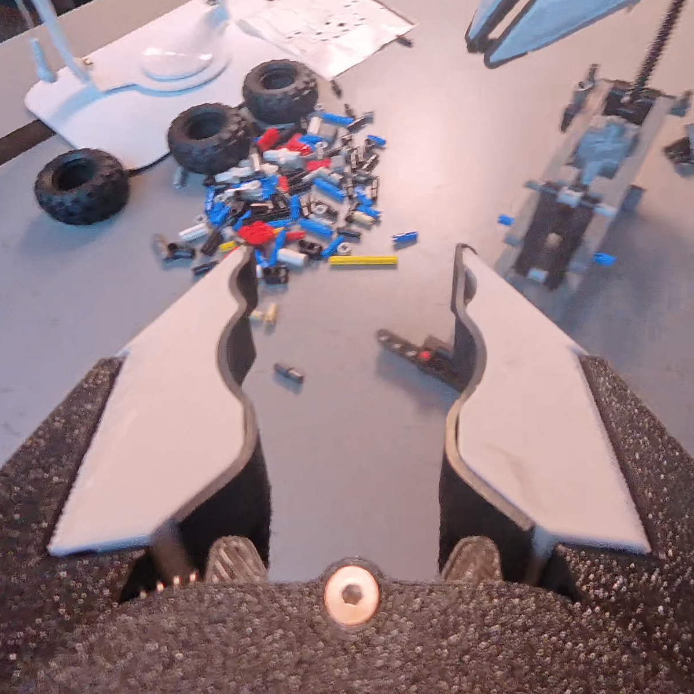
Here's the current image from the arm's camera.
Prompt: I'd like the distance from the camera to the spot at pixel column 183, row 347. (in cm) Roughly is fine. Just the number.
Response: 10

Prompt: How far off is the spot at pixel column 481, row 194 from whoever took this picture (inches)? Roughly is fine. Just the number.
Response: 11

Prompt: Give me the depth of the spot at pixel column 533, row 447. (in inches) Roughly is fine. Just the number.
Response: 3

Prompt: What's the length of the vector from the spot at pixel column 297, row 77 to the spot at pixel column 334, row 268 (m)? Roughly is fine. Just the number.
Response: 0.16

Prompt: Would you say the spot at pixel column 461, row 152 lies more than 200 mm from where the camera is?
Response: Yes.

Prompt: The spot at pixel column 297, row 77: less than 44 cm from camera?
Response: Yes.

